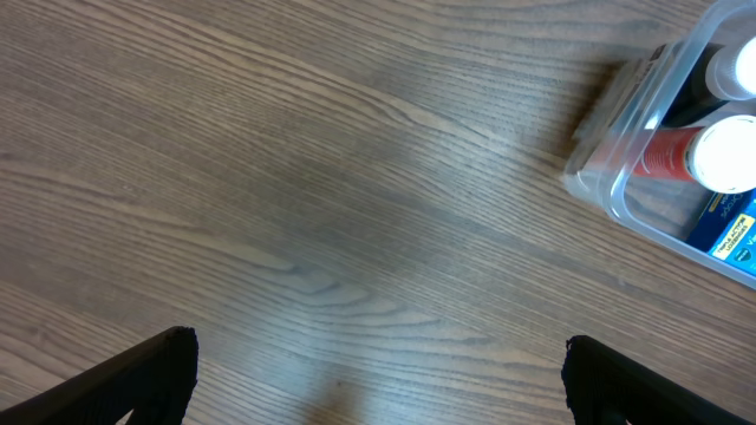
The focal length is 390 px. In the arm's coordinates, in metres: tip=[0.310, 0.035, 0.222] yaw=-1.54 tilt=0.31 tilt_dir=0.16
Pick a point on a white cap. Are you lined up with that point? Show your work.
White cap: at (721, 154)
Where the gripper would land: (390, 214)
Gap right in the picture ~ 0.152 m
Gap up in the picture ~ 0.049 m
Picture right, in the arm's axes = (cos(yaw), sin(yaw)) = (cos(-1.54), sin(-1.54)) = (0.031, -1.000)
Picture up, in the arm's axes = (-sin(yaw), cos(yaw)) = (1.000, 0.031)
Move = gap right * picture right + gap up * picture up = 0.152 * (0.031, -1.000) + 0.049 * (1.000, 0.031) = (0.054, -0.150) m
Goal = tip + move = (0.310, 0.035) + (0.054, -0.150) = (0.364, -0.115) m
Distance to move = sqrt(0.054**2 + (-0.150)**2) = 0.159 m
Lined up (within 0.02 m)? 0.159 >= 0.02, so no
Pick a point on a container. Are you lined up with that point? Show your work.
Container: at (614, 130)
Where the gripper would land: (390, 214)
Gap right in the picture ~ 0.154 m
Gap up in the picture ~ 0.066 m
Picture right, in the arm's axes = (cos(yaw), sin(yaw)) = (cos(-1.54), sin(-1.54)) = (0.031, -1.000)
Picture up, in the arm's axes = (-sin(yaw), cos(yaw)) = (1.000, 0.031)
Move = gap right * picture right + gap up * picture up = 0.154 * (0.031, -1.000) + 0.066 * (1.000, 0.031) = (0.071, -0.152) m
Goal = tip + move = (0.310, 0.035) + (0.071, -0.152) = (0.381, -0.117) m
Distance to move = sqrt(0.071**2 + (-0.152)**2) = 0.168 m
Lined up (within 0.02 m)? 0.168 >= 0.02, so no
